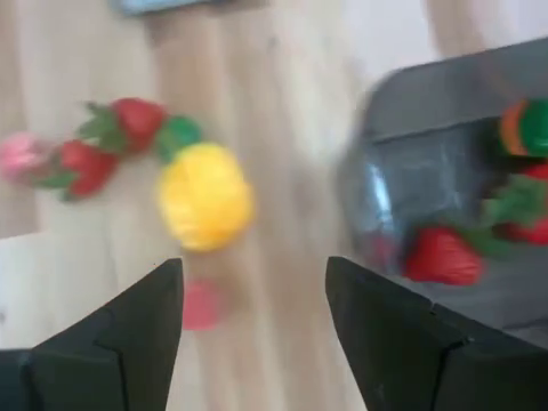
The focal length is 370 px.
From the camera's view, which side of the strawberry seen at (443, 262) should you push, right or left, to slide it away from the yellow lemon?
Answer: left
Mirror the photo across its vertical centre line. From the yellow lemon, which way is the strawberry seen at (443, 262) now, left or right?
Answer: left
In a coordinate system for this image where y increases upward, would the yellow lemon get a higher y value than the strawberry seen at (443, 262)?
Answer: yes
